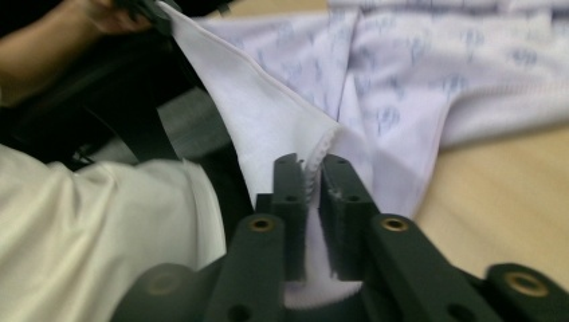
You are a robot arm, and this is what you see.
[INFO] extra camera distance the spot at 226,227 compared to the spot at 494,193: 0.10 meters
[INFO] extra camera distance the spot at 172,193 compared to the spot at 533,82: 0.10 meters
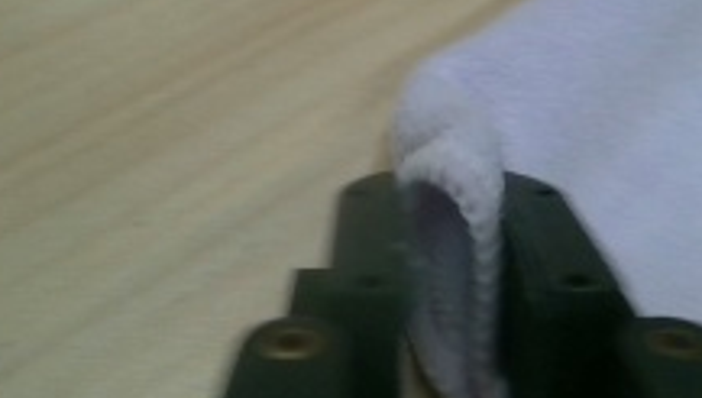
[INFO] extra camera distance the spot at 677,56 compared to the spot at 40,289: 0.03 meters
